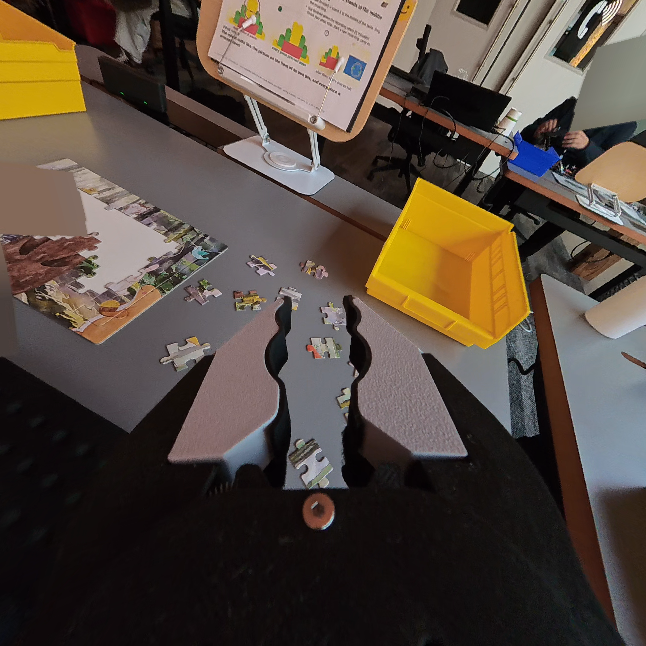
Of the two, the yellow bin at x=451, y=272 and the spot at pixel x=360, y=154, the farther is the spot at pixel x=360, y=154.
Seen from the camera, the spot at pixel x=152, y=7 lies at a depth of 2.09 m.
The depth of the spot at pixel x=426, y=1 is 3.02 m.
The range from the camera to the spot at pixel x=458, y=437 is 0.07 m.
